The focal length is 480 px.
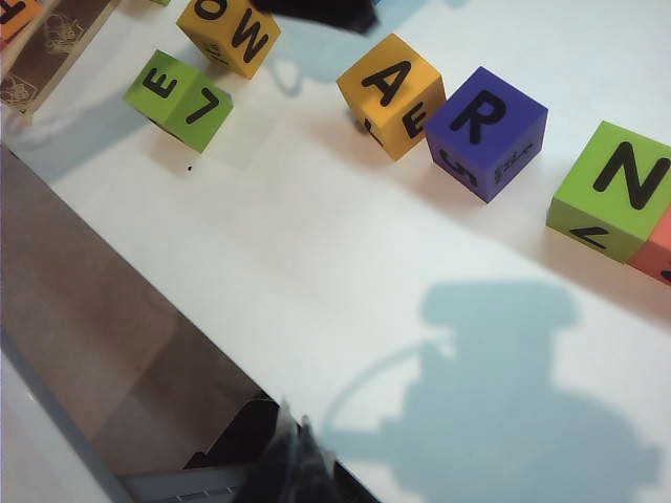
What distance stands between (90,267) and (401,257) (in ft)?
4.877

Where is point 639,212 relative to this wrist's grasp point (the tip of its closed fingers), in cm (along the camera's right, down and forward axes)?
(15.9, -5.6, 14.6)

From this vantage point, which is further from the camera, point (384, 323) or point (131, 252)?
point (131, 252)

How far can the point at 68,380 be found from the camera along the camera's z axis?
146.6 centimetres

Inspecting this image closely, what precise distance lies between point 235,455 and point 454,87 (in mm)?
1082

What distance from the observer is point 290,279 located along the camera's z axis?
1.143 feet

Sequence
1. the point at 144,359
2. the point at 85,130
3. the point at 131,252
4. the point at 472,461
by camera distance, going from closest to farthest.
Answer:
the point at 472,461 → the point at 131,252 → the point at 85,130 → the point at 144,359

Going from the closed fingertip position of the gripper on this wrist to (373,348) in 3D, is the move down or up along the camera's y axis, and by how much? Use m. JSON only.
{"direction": "down", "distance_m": 0.028}

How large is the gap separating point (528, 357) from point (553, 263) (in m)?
0.060

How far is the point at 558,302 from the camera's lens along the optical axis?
0.289m

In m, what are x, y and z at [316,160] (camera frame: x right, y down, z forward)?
(-0.020, -0.069, 0.368)

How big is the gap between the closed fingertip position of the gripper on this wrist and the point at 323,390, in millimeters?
231

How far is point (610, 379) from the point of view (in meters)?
0.270

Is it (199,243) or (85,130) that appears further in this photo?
(85,130)

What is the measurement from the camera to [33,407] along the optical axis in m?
0.393

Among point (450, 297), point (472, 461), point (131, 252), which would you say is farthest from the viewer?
point (131, 252)

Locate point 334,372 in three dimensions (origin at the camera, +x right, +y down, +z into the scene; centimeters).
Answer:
(-0.4, 8.2, 32.1)

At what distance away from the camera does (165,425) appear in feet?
4.342

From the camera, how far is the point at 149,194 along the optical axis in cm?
41.1

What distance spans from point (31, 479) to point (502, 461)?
0.361 m

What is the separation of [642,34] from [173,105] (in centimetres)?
32.9

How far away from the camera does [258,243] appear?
36.5 cm

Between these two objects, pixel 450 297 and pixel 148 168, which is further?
pixel 148 168

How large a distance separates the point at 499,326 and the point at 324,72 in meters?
0.239

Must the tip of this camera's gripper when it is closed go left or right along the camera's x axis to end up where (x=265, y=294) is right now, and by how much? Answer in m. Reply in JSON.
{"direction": "left", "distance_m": 0.047}

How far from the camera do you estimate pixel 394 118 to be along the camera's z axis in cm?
30.4

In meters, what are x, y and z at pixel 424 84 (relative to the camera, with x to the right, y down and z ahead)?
(0.051, -0.103, 0.299)
